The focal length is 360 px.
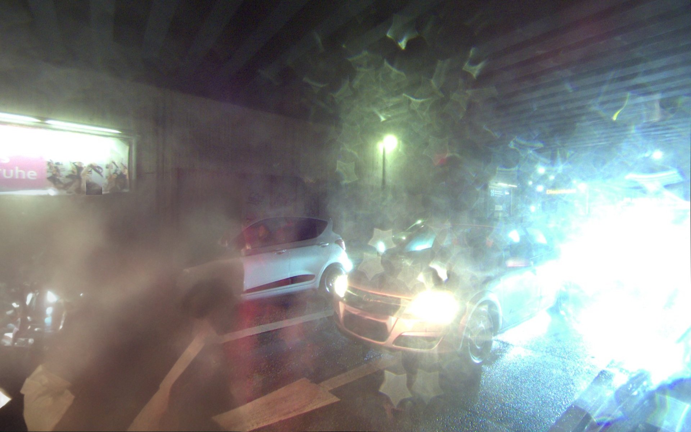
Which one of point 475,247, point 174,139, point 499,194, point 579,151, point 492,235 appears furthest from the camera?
point 499,194

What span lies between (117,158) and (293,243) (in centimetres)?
647

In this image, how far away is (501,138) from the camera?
19.0 metres

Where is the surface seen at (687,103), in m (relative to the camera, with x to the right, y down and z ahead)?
(11.90, -3.58, 12.25)

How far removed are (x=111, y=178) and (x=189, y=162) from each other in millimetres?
2106

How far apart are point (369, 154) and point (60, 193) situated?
36.4 ft

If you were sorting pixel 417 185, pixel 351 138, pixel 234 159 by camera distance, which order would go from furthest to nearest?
pixel 417 185, pixel 351 138, pixel 234 159

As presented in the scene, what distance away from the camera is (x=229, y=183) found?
11611 millimetres

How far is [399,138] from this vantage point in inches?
761

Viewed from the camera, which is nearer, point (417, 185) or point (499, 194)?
point (417, 185)

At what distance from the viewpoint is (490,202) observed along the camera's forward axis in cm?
2353

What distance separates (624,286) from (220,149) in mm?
11099

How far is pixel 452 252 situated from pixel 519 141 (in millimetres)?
16760

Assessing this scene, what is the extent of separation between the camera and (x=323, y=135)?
14168mm

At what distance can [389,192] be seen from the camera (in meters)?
17.0

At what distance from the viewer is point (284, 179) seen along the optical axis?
13.0 m

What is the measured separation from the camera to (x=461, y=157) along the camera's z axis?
70.0 feet

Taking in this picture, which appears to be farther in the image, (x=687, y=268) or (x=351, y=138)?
(x=351, y=138)

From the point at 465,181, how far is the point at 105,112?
1853cm

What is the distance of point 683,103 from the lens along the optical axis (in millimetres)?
12304

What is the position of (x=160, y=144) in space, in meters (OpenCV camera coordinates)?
(-5.17, -1.85, 10.23)

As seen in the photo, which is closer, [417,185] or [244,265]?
[244,265]

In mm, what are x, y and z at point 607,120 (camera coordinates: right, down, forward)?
(11143, -3653, 14918)
